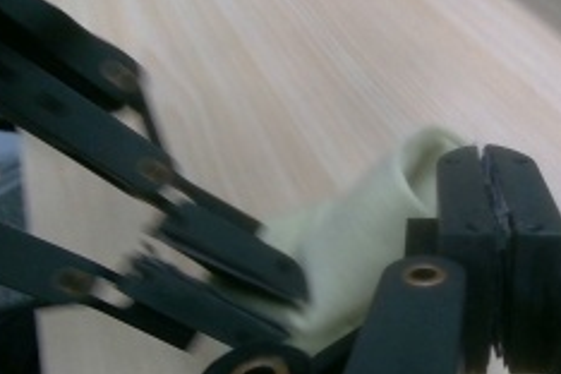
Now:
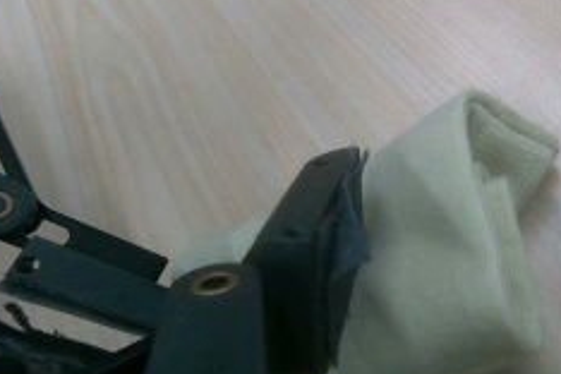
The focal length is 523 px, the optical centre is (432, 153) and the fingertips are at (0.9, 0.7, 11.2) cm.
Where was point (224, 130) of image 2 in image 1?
[256, 161]
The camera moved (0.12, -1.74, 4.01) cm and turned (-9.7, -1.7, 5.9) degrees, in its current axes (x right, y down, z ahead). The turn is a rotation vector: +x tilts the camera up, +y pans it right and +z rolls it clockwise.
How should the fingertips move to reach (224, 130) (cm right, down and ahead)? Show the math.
In image 1: (256, 161)
Lens distortion: small
Without the rotation = (256, 161) rotated by (9.7, 1.7, -5.9) degrees = (269, 90)
Parallax in x = 269 - 224 = 45 px
Pixels from centre = 269 - 432 = -163 px
Depth = (focal length · move right - pixels from centre · move ahead) / parallax = (523 · 0.12 - (-163) · 4.01) / 45 = (62.76 - (-653.63)) / 45 = 716.39 / 45 = 15.9 cm
Right of the camera = (x - centre x) · depth / focal length = (224 - 432) · 15.9 / 523 = -6.3 cm
Down from the camera = (y - centre y) · depth / focal length = (130 - 153) · 15.9 / 523 = -0.7 cm
From the fingertips = (right, down, depth) - fingertips = (-6.3, -0.7, 15.9) - (0.9, 0.7, 11.2) = (-7.2, -1.4, 4.7) cm
Would the fingertips close on that exact spot? no
